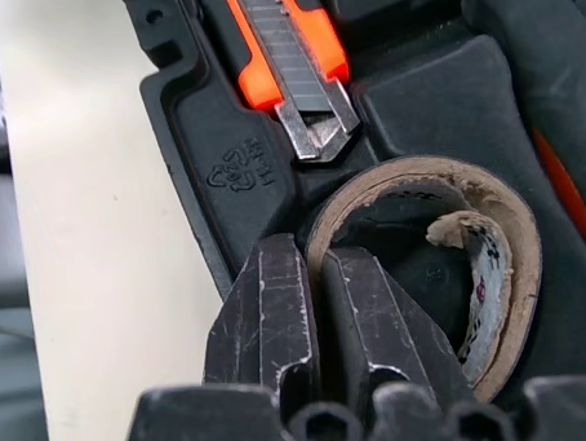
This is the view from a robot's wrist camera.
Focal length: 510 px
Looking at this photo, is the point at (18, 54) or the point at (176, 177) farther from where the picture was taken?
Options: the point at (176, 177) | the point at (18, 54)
the point at (18, 54)
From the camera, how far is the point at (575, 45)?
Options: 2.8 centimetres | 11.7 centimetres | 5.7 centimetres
11.7 centimetres
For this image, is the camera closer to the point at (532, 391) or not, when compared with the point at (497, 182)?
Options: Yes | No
Yes
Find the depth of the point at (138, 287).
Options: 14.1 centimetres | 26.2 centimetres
14.1 centimetres
